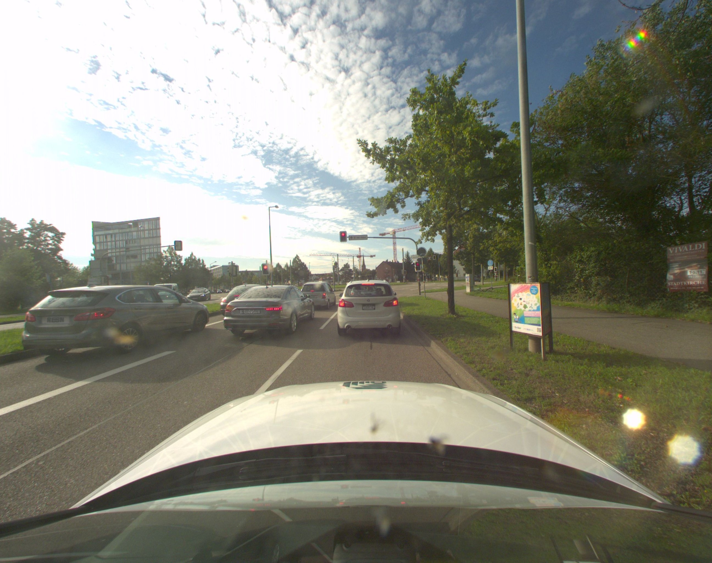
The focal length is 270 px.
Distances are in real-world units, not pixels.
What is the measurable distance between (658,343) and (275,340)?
311 inches

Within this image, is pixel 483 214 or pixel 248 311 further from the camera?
pixel 483 214

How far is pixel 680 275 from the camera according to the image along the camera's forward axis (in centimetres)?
680

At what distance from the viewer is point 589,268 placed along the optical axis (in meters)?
9.57

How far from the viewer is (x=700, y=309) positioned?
21.0ft

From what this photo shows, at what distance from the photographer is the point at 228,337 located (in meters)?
7.18

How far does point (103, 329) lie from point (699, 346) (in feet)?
36.5

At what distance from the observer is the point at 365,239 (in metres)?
24.9

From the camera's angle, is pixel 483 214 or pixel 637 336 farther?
pixel 483 214

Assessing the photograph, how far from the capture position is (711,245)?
250 inches

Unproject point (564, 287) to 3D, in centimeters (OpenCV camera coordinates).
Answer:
(833, 32, 1090)

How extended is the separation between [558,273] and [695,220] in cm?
417

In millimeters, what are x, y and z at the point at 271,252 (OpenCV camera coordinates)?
(-9497, -2867, 28254)

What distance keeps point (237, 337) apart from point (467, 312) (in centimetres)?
764

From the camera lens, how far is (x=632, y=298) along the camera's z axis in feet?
26.4

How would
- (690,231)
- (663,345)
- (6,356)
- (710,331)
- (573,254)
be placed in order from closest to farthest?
(663,345)
(710,331)
(6,356)
(690,231)
(573,254)

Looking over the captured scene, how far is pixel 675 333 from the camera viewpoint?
17.3 feet

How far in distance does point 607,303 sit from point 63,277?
7794cm

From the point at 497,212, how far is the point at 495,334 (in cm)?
397

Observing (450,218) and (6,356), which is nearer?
(6,356)

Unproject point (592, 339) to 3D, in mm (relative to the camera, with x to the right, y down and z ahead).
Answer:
(4613, 1170, 5303)

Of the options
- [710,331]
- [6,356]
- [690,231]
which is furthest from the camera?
[690,231]

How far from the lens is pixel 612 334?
5607mm
